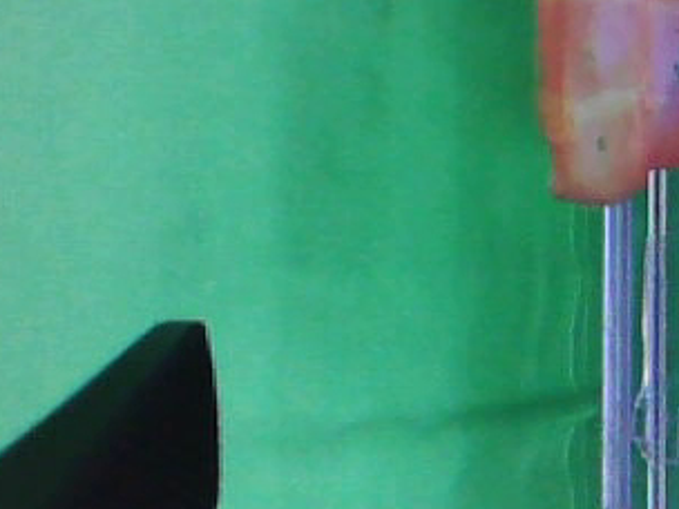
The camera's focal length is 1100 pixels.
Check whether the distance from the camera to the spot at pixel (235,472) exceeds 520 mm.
no

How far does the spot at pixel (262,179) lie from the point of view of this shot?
238 mm

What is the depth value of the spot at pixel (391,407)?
243 mm

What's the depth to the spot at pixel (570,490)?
243 mm

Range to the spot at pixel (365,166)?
236 mm

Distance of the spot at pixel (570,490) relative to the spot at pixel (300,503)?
58 mm

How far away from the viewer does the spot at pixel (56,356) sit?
247 mm

